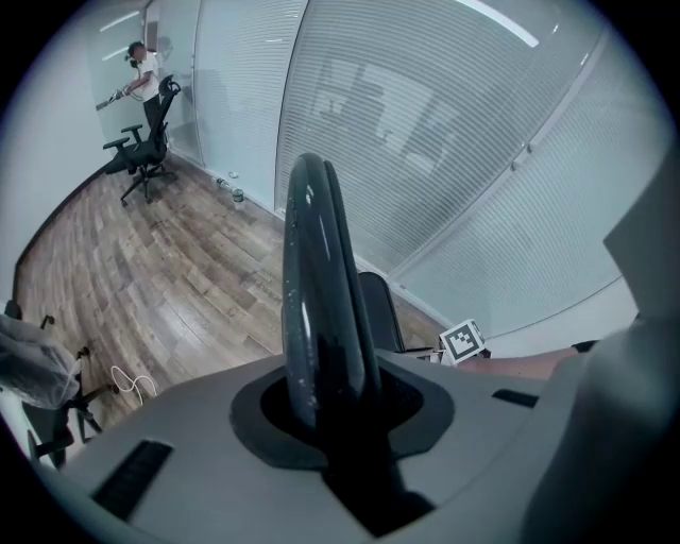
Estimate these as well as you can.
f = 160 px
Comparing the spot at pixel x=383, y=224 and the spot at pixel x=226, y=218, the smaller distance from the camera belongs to the spot at pixel x=383, y=224.
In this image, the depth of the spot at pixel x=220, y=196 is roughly 124.2 cm.
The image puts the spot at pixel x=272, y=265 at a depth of 108.2 cm.
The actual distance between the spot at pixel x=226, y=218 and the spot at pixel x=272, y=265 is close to 62.7 cm.
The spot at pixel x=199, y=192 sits 118.7 cm from the camera.
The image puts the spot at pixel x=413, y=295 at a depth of 123.5 cm.
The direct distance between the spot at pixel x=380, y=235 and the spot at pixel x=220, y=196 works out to 150.3 cm.
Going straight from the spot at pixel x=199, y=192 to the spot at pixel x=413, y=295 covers 221.0 cm.
